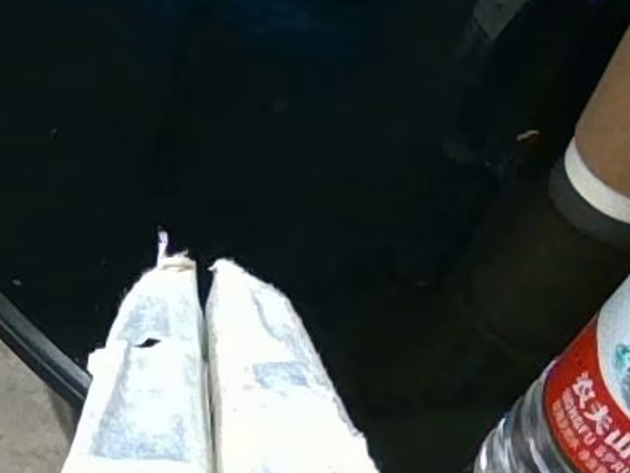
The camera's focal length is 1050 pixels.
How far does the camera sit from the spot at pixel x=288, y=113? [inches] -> 19.7 inches
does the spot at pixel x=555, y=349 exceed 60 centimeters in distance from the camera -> no
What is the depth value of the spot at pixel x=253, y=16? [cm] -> 53.9 centimeters
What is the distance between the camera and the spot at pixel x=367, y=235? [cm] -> 46.3 centimeters
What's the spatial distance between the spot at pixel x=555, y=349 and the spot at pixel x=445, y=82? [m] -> 0.155 meters
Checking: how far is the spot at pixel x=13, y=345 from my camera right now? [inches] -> 15.0 inches
